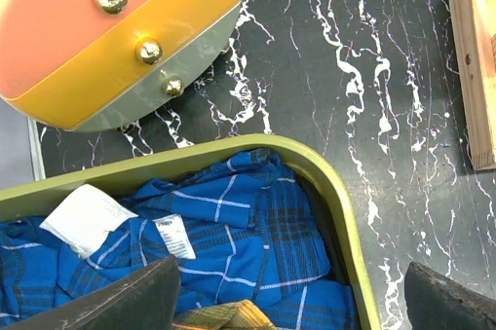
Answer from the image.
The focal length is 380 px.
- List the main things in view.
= Green bin, checked fabric, white tags, banded object with round knobs, wooden piece, gripper fingers
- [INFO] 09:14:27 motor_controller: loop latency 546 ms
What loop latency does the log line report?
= 546 ms
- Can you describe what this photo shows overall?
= An olive-green bin holding checked fabric with white tags sits on a dark surface with white veins. Behind it is a curved object with orange, yellow and grey bands and shiny round knobs, and a piece of wood is at the right edge. Two dark gripper fingers reach in from the bottom.
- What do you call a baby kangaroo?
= A joey
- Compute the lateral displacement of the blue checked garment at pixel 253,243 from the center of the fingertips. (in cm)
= left by 3.6
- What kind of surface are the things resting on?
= They are on a black, marble-look surface with white veins.
